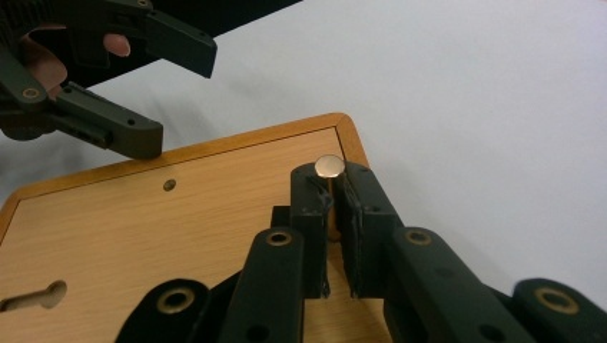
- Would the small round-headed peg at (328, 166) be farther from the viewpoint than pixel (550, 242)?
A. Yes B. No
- B
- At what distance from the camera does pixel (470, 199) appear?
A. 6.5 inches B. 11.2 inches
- A
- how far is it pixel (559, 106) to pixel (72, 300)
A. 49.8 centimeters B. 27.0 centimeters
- B
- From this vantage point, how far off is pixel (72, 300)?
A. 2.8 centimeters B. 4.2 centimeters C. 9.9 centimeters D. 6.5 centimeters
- C
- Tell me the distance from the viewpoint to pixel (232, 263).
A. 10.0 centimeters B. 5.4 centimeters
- A
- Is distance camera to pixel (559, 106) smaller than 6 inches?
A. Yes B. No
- B
